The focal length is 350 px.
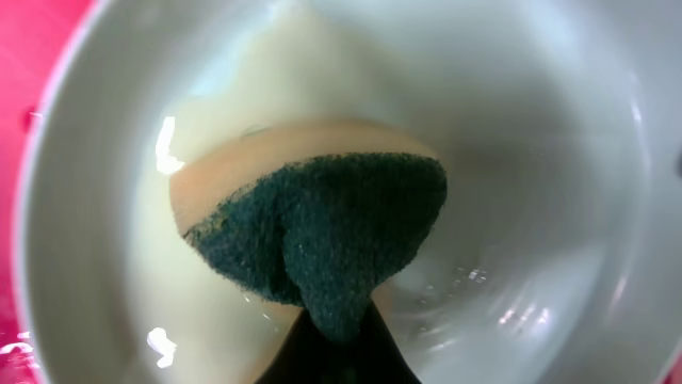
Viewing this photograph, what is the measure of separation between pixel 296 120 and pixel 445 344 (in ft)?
0.28

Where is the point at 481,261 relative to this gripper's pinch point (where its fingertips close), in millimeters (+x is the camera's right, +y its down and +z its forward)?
(45, -12, 14)

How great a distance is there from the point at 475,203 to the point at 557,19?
0.06 m

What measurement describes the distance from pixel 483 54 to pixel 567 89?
0.097 feet

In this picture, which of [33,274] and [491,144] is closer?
[33,274]

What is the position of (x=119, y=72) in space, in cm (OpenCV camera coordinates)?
(-5.0, -2.8, 7.8)

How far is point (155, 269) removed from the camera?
9.1cm

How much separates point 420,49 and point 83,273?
10.2 cm

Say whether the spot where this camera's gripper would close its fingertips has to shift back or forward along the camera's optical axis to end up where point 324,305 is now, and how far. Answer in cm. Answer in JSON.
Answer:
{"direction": "back", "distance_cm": 1.7}

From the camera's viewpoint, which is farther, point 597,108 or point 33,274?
point 597,108

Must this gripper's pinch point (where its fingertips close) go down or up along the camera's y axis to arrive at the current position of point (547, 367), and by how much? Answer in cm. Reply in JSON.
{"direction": "down", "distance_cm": 2.6}

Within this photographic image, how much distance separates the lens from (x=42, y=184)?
7.7 centimetres

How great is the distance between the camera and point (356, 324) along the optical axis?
81 millimetres

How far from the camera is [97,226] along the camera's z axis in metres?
0.08

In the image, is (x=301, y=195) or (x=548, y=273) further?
(x=548, y=273)

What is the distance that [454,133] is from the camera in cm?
9.9

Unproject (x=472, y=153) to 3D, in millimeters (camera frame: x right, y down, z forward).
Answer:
(39, -12, 102)

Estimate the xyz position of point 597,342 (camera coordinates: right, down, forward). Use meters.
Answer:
(0.087, 0.051, 0.117)

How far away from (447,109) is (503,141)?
0.02 meters

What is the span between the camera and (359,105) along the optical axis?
0.09 metres

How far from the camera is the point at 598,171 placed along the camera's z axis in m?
0.11

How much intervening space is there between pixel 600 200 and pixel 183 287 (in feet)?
0.43

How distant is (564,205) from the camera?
0.11 metres

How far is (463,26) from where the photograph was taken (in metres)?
0.09

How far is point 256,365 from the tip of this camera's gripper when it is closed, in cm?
2.9
